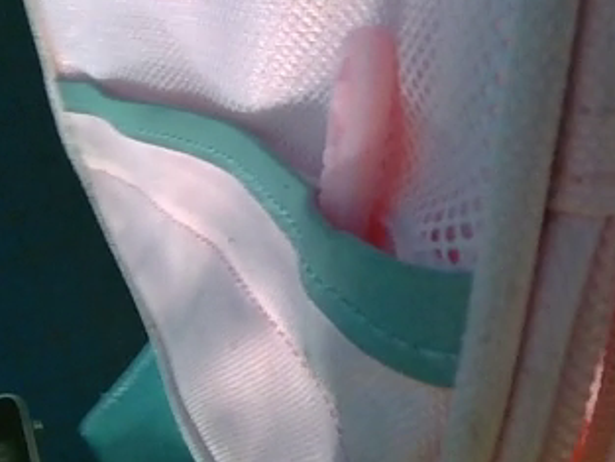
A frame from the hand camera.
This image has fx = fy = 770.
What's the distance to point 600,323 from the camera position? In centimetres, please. Depth: 6.0 centimetres.
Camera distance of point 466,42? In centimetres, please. It's roughly 6.0 centimetres from the lens.
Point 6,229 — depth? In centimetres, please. Depth: 67.0 centimetres.
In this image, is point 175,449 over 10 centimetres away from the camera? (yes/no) Yes.
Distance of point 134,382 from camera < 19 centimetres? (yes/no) No.
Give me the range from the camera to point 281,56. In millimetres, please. Roughly 95 millimetres from the viewpoint.
